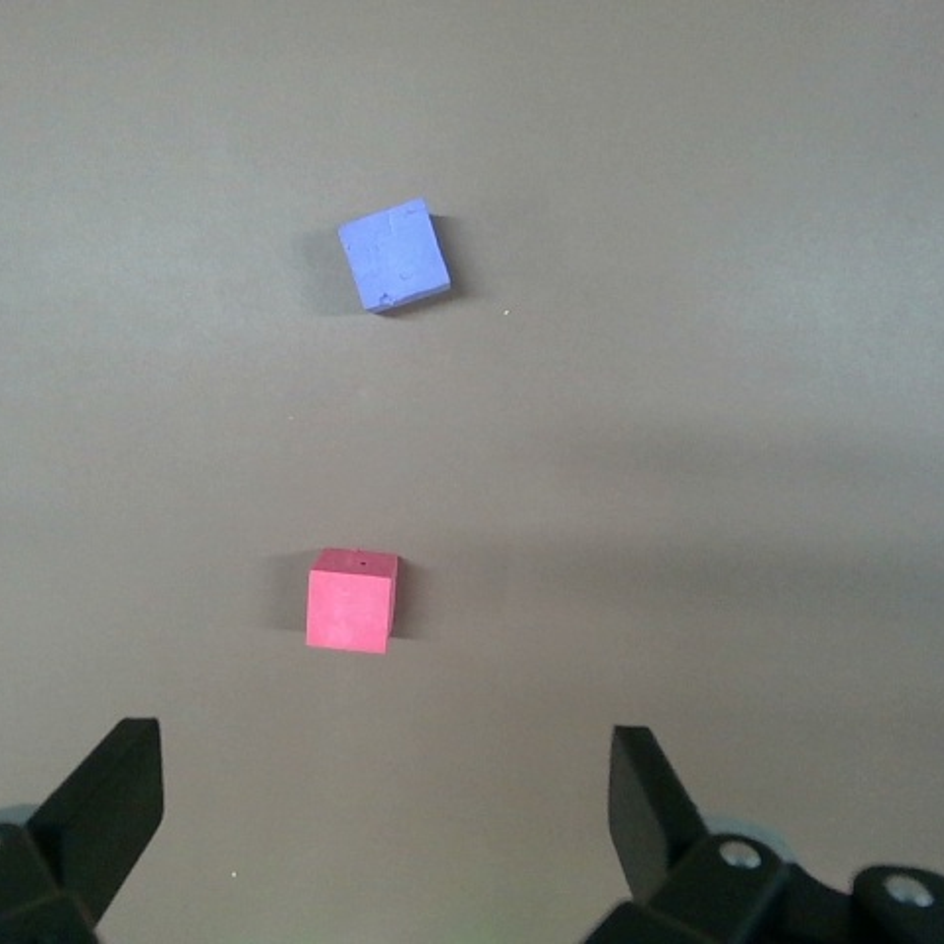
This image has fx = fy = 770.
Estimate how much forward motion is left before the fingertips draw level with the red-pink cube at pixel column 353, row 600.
~15.1 inches

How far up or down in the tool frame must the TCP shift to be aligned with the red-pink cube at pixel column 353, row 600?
2.3 inches down

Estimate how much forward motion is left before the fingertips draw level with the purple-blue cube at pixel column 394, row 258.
~14.3 inches

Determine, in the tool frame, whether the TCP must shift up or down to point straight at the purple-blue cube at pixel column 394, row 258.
up

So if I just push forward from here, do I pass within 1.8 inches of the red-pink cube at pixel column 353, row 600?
no

